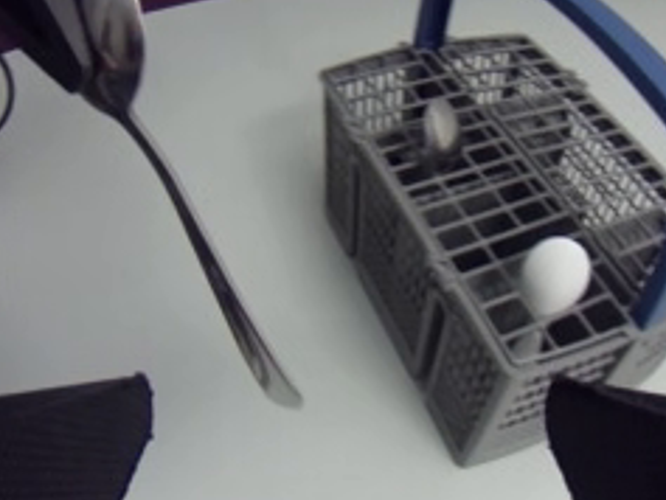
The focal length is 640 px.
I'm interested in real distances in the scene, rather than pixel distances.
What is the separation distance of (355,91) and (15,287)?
26.8 cm

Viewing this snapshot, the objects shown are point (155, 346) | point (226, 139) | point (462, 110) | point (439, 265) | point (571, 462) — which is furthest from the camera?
point (226, 139)

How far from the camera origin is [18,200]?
0.465 m

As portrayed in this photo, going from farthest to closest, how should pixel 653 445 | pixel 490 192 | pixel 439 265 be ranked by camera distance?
1. pixel 490 192
2. pixel 439 265
3. pixel 653 445

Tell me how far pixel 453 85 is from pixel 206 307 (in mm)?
205

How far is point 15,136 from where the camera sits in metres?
0.518

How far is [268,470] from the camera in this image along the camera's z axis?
33.4cm

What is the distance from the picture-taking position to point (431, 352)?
331mm

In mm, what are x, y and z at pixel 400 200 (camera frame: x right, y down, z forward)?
(31, -23, 296)

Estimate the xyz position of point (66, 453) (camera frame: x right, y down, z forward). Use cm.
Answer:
(-3.5, 2.6, 7.5)

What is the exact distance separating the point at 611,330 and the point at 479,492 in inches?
4.88

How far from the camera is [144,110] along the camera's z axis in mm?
535

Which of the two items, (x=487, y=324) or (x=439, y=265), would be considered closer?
(x=487, y=324)

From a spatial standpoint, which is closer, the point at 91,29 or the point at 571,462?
the point at 571,462

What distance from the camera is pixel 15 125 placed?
0.527m

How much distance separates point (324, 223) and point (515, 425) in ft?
0.683

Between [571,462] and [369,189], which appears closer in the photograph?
[571,462]

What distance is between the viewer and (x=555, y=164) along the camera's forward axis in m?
0.320

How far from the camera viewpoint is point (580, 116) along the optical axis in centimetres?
34.2

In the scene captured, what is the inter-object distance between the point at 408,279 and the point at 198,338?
143 mm

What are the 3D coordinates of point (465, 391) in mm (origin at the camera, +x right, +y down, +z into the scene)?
(62, 67, 292)

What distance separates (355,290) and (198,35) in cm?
35.4

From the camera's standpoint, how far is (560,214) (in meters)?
0.289
